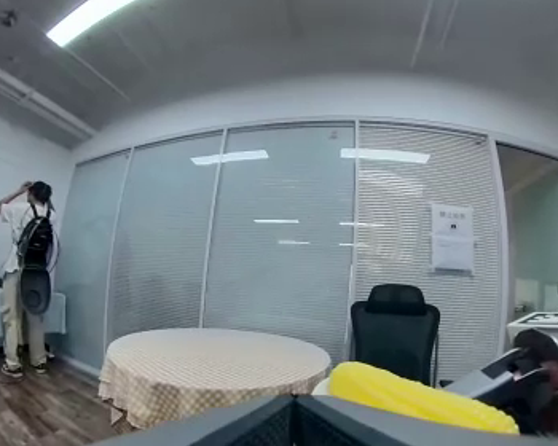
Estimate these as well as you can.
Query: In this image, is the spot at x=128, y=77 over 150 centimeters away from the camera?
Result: yes
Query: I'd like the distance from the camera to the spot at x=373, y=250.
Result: 1.552 meters
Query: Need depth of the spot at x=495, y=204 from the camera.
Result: 1.452 meters
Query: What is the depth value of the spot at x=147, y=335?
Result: 1.058 meters
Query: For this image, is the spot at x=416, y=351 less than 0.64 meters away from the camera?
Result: no
